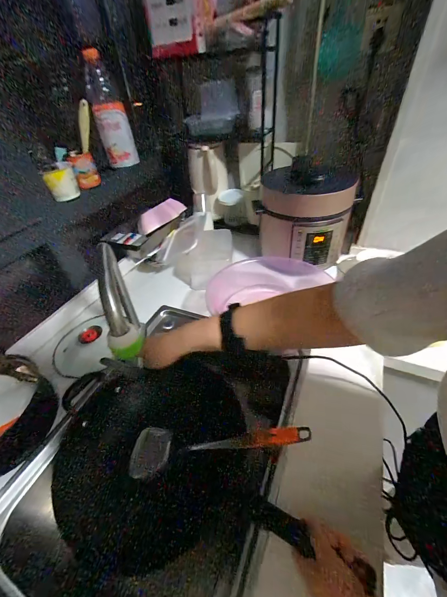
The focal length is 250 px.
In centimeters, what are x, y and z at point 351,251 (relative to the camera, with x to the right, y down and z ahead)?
(41.8, -15.2, 83.0)

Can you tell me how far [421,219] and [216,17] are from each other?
76.3 centimetres

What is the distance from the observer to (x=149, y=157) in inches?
34.88

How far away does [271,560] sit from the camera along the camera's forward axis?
0.372m

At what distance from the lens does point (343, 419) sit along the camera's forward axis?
504 mm

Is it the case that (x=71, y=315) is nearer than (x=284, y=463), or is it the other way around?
(x=284, y=463)

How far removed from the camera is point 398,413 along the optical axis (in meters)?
0.483

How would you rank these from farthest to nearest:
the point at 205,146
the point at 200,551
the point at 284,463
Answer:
the point at 205,146
the point at 284,463
the point at 200,551

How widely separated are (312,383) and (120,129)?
34.50 inches

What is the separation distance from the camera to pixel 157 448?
1.625ft

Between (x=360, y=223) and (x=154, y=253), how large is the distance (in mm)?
672

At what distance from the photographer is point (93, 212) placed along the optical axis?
824 millimetres

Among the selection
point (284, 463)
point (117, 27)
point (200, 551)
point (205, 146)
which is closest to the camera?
point (200, 551)

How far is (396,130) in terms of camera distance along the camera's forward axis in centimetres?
57.1

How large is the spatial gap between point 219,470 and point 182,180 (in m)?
0.926

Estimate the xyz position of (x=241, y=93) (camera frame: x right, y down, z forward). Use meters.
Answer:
(0.048, -0.544, 0.674)

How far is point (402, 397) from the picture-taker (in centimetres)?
48.7

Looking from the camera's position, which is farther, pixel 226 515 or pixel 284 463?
pixel 284 463

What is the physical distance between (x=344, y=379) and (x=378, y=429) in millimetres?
103

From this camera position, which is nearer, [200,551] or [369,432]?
[200,551]

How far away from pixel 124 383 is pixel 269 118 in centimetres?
86.3

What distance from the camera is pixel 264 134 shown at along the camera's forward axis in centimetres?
83.8

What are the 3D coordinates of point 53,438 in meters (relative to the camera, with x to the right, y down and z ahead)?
(-0.329, 0.269, 0.491)
